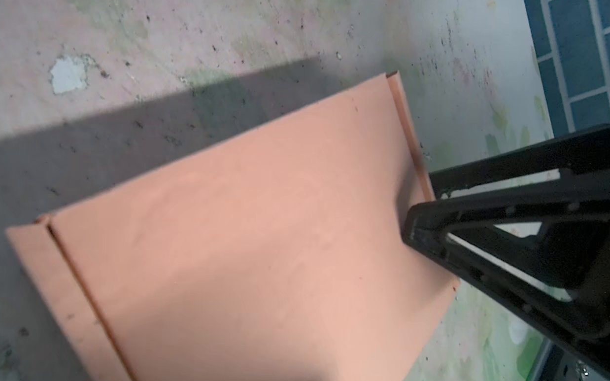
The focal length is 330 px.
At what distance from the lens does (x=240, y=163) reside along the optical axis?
9.5cm

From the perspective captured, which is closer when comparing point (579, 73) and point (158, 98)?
point (158, 98)

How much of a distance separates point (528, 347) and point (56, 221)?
0.416 m

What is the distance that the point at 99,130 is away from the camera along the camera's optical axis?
108 millimetres

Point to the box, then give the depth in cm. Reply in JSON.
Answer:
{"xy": [245, 252], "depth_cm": 9.0}

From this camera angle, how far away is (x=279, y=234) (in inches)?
3.94

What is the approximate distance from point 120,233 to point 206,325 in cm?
3.0

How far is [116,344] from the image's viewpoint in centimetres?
6.1

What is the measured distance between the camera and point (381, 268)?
133 mm

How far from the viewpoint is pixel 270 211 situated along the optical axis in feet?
0.327

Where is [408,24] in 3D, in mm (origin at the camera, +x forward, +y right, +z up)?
(278, 71, 110)

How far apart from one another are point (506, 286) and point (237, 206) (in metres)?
0.104

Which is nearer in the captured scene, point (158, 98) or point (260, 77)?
point (158, 98)

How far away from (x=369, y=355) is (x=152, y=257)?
0.086 metres

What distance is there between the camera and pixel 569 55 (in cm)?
54.4

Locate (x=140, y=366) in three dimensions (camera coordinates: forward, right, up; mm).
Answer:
(64, -36, -36)

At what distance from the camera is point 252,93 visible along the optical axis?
160mm

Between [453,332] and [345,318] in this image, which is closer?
[345,318]
